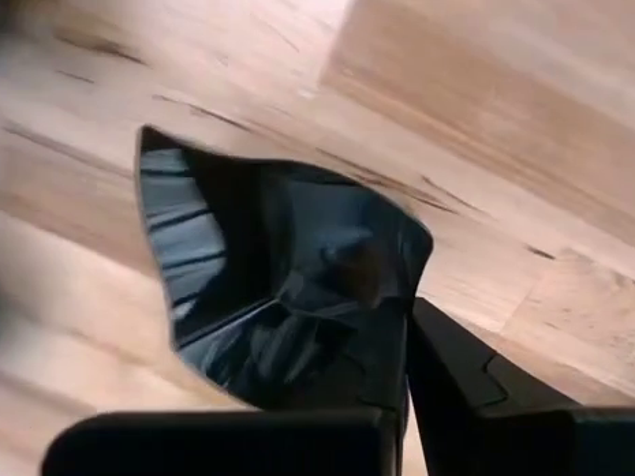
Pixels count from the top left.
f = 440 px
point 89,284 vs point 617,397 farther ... point 89,284
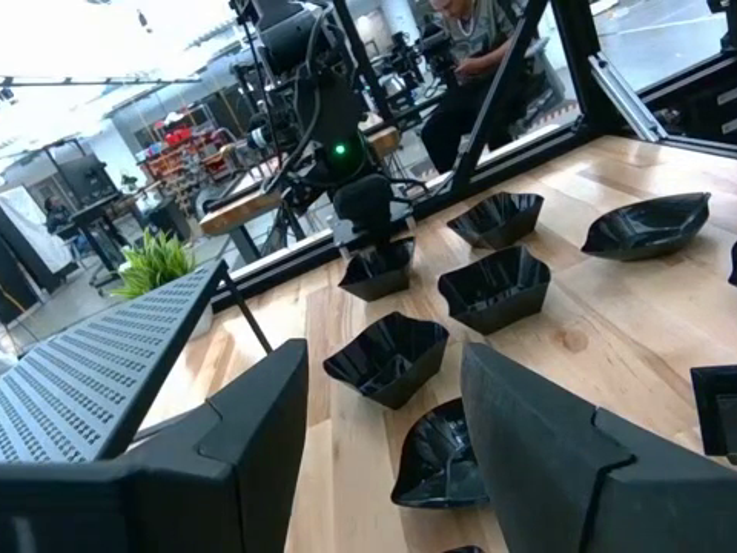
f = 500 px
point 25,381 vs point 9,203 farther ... point 9,203
